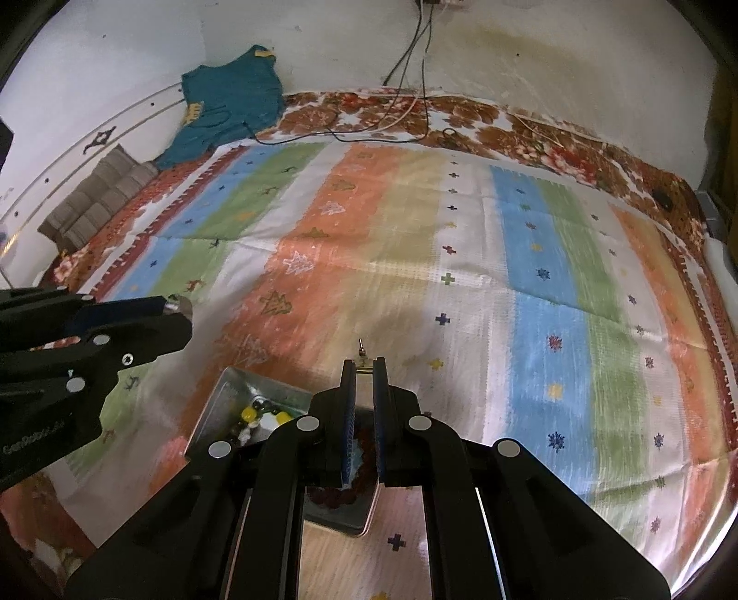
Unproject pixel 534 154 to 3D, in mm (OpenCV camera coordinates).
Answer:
(447, -395, 594)

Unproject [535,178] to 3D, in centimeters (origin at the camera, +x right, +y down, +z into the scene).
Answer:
(38.1, -27.9, 52.1)

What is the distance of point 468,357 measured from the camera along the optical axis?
0.273m

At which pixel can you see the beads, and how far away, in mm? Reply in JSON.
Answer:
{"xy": [258, 415], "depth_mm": 234}

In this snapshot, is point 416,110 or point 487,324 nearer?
point 487,324

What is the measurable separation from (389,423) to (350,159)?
1.863 feet

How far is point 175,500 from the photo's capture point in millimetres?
43

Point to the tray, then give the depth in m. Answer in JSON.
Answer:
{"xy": [230, 392], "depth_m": 0.209}

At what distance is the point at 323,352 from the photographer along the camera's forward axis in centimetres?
28.6

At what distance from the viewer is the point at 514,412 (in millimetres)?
233

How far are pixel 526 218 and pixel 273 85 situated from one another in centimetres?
97.5

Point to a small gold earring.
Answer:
[362, 355]

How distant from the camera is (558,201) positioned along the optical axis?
46.8 cm

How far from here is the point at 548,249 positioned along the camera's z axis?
37.4 centimetres

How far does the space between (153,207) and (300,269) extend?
0.482 metres

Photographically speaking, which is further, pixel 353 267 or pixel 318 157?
pixel 318 157

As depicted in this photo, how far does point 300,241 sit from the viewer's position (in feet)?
1.263

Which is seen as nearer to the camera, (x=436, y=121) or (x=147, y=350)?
(x=147, y=350)

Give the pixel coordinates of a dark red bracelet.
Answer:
(360,460)

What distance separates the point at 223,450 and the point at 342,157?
1.961 feet

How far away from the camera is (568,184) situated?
20.55 inches
